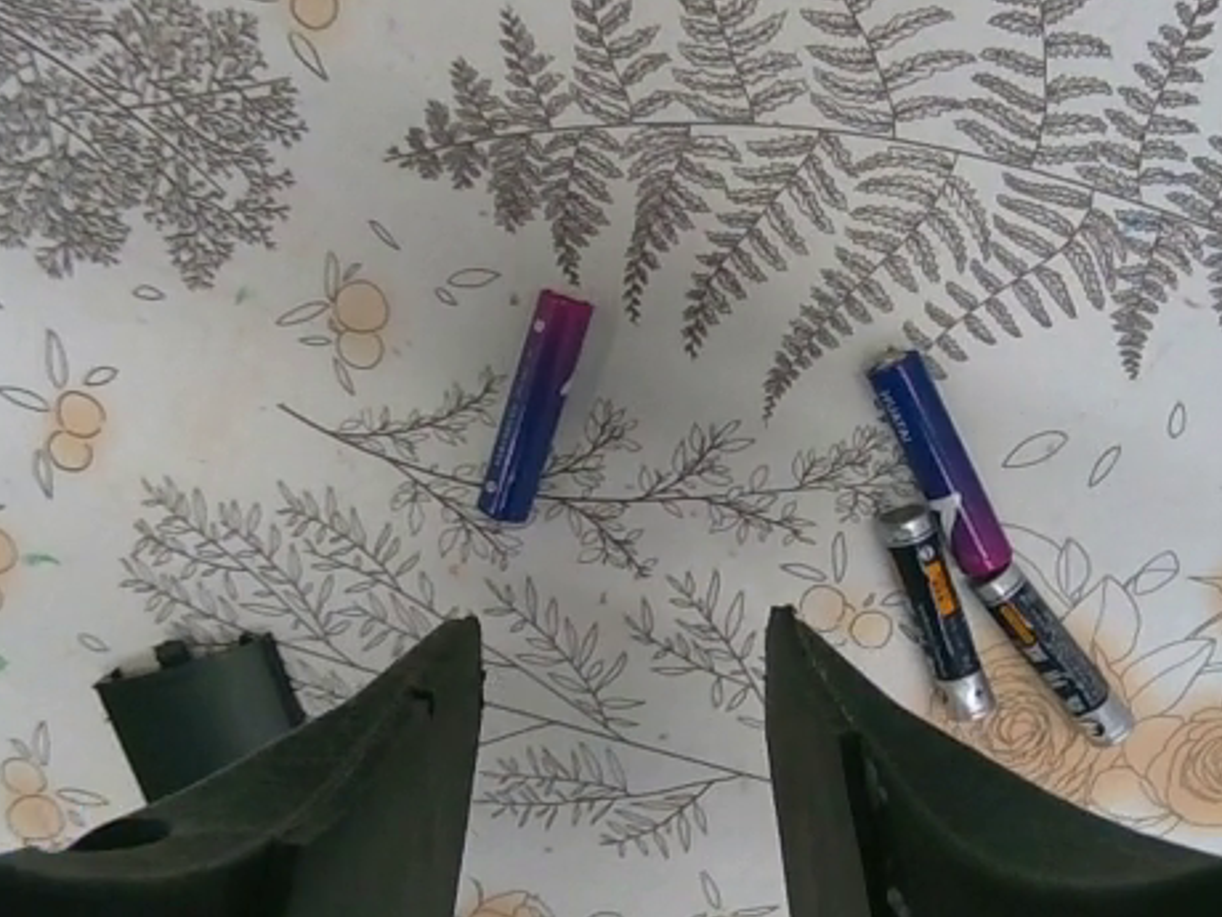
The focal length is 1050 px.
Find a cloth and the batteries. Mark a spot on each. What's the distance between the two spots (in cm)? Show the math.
Cloth: at (1164, 155), depth ≈ 18.1 cm
Batteries: at (535, 405), depth ≈ 18.7 cm
Gap across the image ≈ 11.9 cm
Depth gap = 18.7 - 18.1 = 0.6 cm
Total distance = √(gap across the image² + depth gap²) = √(11.9² + 0.6²) = 11.9 cm
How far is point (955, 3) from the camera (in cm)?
17.7
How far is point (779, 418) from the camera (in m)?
0.195
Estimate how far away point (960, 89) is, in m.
0.180
